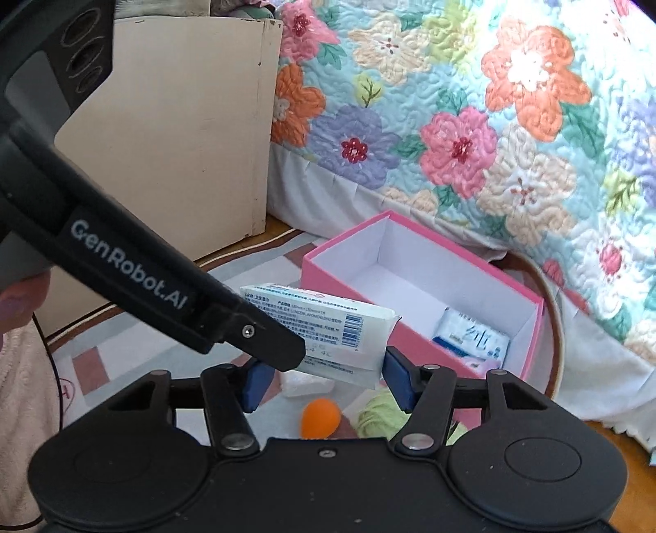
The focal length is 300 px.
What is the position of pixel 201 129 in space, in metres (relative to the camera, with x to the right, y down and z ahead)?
(-0.176, -0.216, 0.364)

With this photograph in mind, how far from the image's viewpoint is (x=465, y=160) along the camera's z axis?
0.426m

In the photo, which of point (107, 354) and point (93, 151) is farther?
point (107, 354)

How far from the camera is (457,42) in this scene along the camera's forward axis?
0.360 m

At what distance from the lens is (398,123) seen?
45.9 cm

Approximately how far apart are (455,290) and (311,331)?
0.388 m

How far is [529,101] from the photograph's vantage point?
0.907 ft

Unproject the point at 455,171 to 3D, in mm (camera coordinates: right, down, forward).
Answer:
(214, -186, 454)

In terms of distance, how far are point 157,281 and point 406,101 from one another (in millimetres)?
524

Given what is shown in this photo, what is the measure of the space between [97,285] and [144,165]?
0.366 metres

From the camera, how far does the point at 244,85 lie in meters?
0.367

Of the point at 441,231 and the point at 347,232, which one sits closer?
the point at 347,232

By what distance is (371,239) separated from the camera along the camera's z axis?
1.590 ft

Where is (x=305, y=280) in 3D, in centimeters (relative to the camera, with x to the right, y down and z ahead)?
(-2.6, -0.4, 37.5)

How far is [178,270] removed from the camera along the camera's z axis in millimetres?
68

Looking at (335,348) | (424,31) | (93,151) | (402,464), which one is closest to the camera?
(402,464)

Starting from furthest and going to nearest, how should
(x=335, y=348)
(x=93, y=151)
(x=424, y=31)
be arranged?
(x=424, y=31) > (x=93, y=151) > (x=335, y=348)

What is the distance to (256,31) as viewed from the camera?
1.039 ft

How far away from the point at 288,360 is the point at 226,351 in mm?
281

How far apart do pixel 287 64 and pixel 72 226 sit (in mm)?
547

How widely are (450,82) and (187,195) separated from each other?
46.8 centimetres

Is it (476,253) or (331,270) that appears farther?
(476,253)

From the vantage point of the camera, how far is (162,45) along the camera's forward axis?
24.1 centimetres
